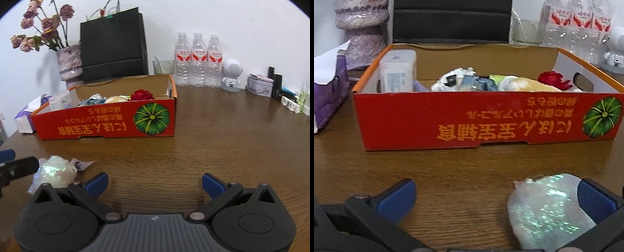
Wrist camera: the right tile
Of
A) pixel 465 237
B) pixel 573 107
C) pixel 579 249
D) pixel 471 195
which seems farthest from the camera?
pixel 573 107

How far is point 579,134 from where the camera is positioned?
29.0 centimetres

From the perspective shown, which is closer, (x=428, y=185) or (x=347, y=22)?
(x=428, y=185)

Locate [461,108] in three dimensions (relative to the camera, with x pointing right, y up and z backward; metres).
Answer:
(-0.008, 0.017, -0.252)

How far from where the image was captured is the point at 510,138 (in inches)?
11.05

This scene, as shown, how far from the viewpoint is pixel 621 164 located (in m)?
0.258

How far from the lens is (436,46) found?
17.12 inches

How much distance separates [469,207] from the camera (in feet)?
0.686

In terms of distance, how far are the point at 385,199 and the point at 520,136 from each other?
0.649 feet

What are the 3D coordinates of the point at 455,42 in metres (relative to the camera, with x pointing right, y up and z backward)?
(-0.031, 0.178, -0.522)

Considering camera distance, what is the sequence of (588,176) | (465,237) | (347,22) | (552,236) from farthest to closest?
1. (347,22)
2. (588,176)
3. (465,237)
4. (552,236)

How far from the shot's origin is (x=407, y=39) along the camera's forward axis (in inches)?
20.02

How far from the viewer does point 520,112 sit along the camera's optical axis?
263 mm

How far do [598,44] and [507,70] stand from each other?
1.060 feet

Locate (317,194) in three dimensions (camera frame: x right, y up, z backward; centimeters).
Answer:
(-14.8, -6.6, -20.8)

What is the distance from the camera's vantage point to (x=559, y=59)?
1.499 feet

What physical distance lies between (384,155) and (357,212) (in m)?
0.189

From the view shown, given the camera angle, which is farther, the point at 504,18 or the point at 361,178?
the point at 504,18

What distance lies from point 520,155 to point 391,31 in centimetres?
49.4

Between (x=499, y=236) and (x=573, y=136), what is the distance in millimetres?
167

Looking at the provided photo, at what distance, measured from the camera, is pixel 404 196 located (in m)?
0.128

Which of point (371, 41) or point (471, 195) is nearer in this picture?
point (471, 195)

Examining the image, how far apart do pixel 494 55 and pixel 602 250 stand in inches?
16.85
